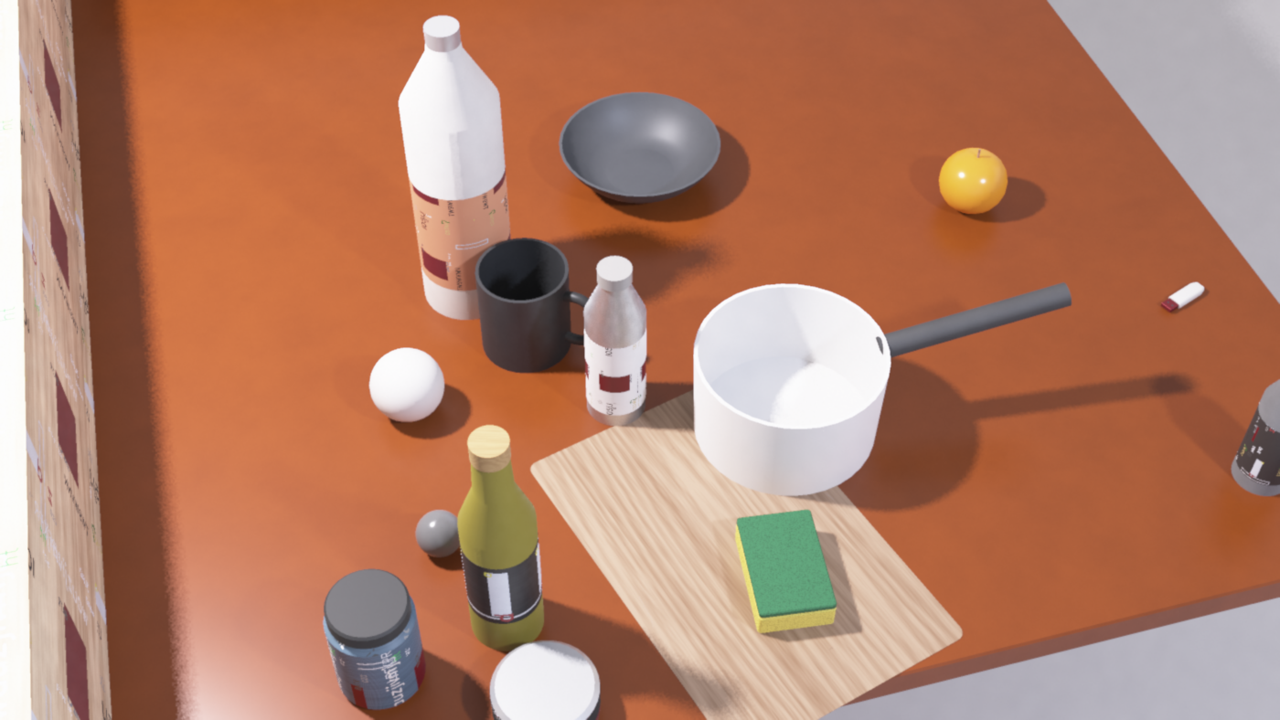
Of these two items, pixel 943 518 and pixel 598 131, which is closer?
pixel 943 518

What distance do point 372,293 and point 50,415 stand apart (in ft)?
1.269

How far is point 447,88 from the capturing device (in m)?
1.342

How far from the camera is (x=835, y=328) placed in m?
1.441

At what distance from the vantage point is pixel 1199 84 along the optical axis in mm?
3189

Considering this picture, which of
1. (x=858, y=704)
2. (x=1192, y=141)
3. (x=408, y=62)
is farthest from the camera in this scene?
(x=1192, y=141)

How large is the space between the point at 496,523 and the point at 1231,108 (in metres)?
2.434

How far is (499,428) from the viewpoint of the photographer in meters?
1.134

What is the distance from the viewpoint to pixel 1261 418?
1.338m

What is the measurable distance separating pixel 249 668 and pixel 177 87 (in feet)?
2.543

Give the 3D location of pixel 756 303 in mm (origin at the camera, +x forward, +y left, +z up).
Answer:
(1433, -106, 51)

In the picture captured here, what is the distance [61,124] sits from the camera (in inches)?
63.24

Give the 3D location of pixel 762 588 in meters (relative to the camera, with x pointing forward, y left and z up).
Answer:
(1.284, -0.099, -0.186)

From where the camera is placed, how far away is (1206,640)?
2.307 m

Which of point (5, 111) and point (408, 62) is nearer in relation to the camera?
point (5, 111)

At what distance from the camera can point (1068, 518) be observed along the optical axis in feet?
4.490

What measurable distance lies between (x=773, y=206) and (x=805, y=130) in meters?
0.130
